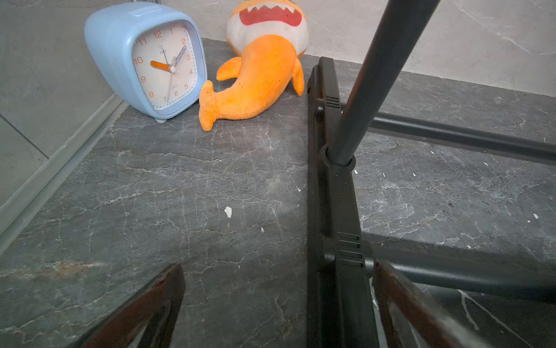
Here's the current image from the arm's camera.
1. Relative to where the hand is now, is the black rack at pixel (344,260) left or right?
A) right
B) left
A
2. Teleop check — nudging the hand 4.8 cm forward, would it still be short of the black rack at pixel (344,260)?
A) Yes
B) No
B
